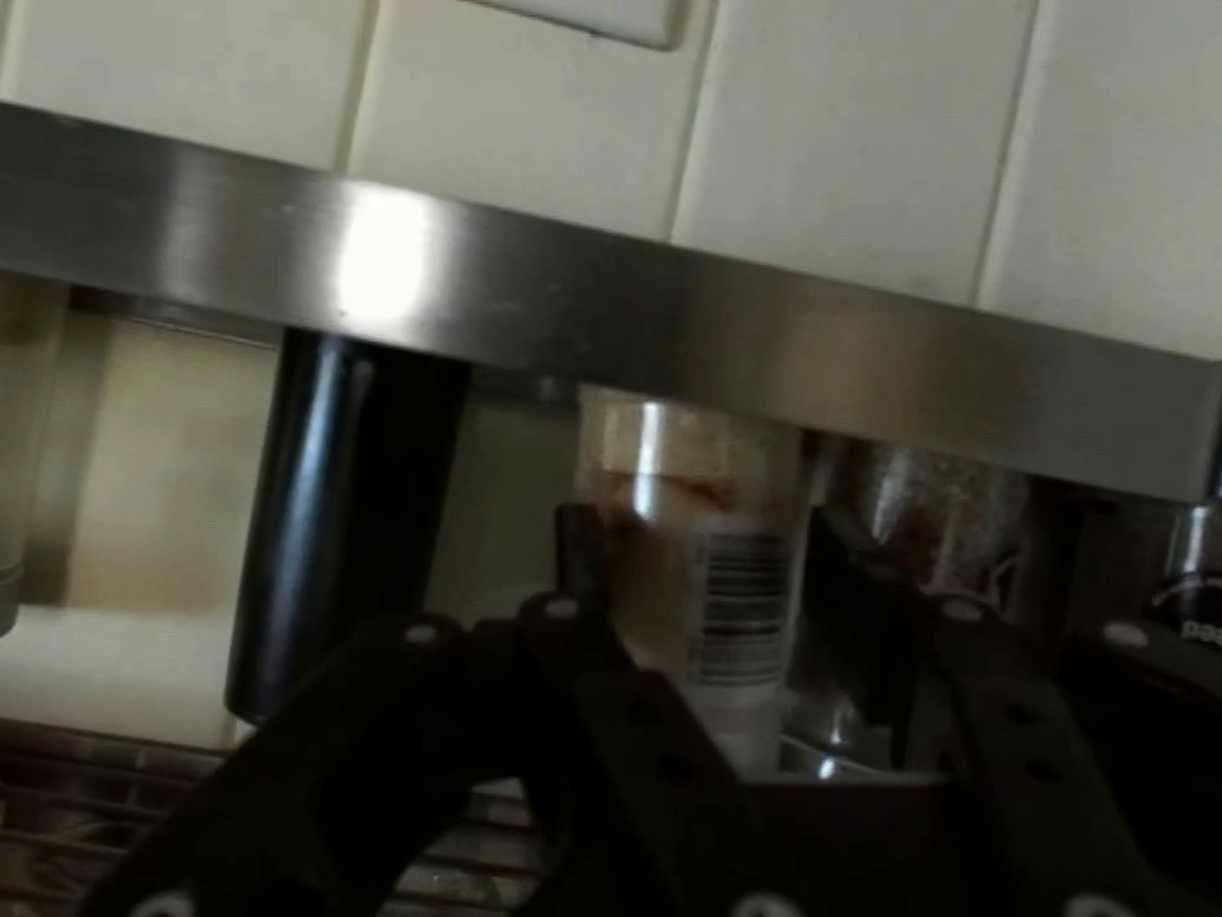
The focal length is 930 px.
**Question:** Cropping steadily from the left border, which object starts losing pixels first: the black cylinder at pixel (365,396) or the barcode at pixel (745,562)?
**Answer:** The black cylinder

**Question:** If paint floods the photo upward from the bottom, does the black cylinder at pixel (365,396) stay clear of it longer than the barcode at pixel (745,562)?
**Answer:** Yes

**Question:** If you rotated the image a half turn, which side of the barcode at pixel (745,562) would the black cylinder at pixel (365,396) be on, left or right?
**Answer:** Right

